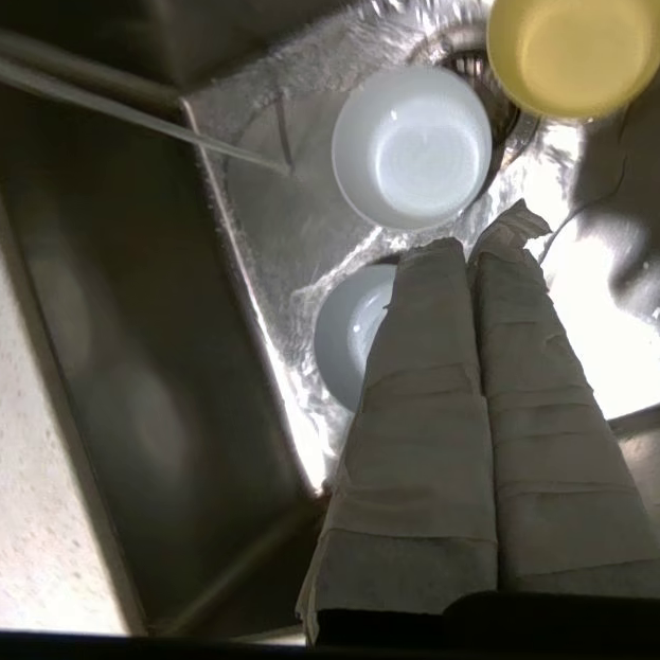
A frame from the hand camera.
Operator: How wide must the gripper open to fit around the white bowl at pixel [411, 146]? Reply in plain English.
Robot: It measures about 12.2 cm.
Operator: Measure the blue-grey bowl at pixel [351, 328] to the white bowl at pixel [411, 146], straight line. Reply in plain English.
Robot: About 15.2 cm, straight-line.
